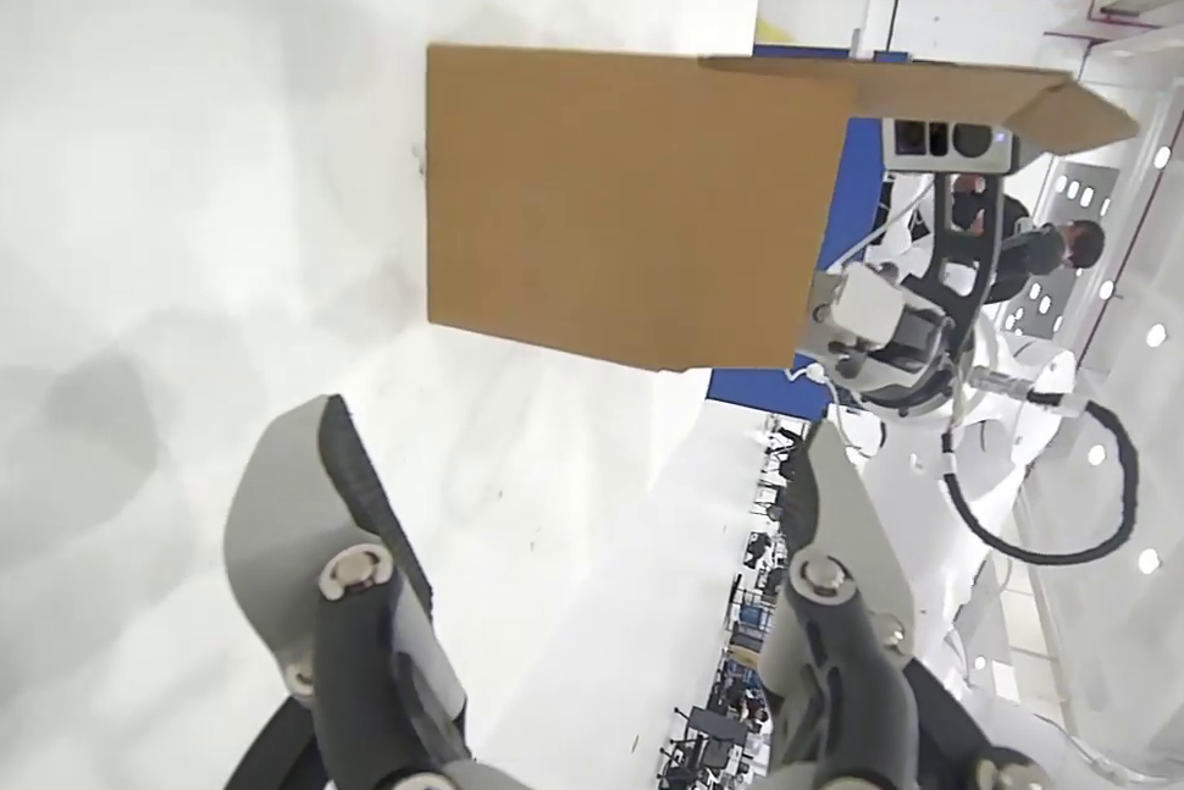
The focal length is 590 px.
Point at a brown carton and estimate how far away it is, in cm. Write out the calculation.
Position in the image: (621, 206)
Edges: (771, 366), (783, 61)
Apparent size = sqrt((783 - 771)^2 + (366 - 61)^2) = 305 px
Actual size: about 7.5 cm
Distance from the camera = focal length * actual size / apparent size = 590 * 7.5 / 305 = 14.5 cm
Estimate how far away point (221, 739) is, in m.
0.147
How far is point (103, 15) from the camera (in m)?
0.090
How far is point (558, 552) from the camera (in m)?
0.345
